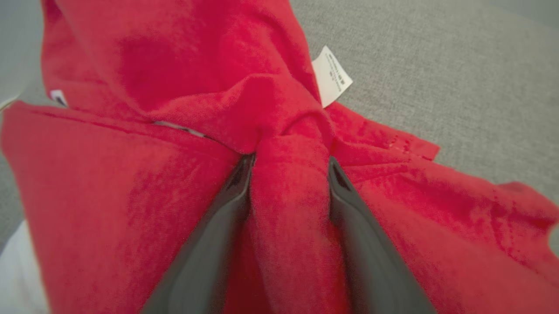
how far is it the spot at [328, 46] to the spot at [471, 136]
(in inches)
3.1
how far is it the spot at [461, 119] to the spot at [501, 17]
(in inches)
2.6
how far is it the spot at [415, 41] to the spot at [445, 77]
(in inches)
0.9
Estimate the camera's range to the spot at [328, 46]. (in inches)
3.9
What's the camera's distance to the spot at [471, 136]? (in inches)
3.8
